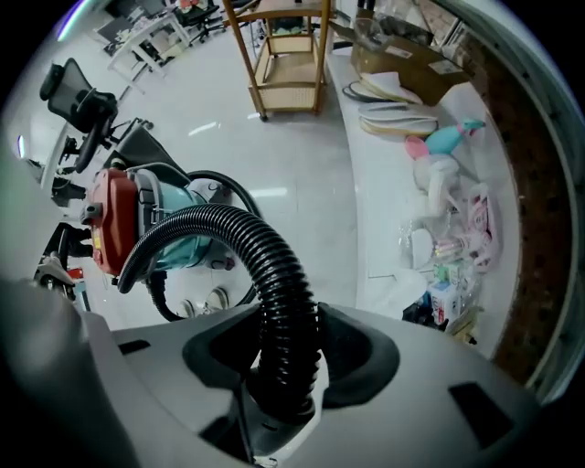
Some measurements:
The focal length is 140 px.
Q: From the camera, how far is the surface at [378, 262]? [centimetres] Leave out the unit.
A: 31.9
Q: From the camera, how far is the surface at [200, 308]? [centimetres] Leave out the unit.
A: 57.5
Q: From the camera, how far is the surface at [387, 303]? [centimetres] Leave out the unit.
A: 29.7
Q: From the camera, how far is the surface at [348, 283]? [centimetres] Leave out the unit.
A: 49.5
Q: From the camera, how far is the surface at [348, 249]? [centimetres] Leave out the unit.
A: 49.6
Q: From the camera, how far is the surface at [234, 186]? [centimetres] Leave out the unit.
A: 51.0
